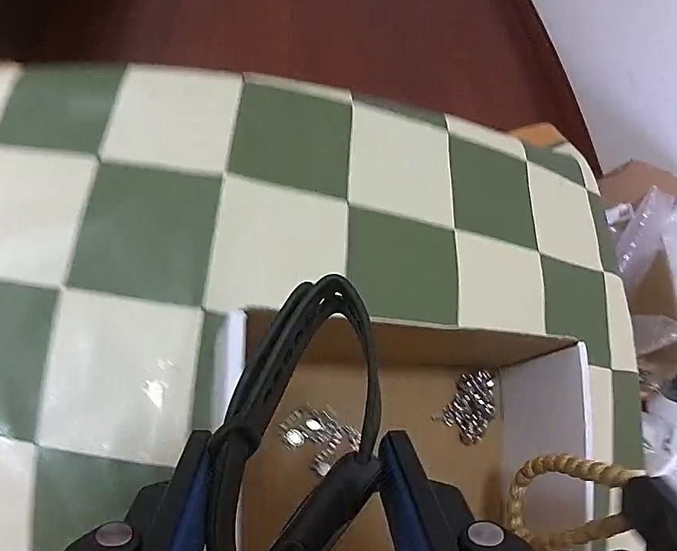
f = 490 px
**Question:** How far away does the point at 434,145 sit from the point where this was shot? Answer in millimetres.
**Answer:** 331mm

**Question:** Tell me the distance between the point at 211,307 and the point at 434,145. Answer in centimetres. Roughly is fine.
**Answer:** 19cm

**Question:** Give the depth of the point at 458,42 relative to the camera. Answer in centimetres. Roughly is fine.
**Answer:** 113cm

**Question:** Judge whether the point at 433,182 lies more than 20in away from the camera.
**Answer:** nope

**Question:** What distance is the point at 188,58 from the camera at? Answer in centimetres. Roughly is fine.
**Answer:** 83cm

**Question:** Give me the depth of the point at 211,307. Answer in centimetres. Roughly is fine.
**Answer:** 24cm

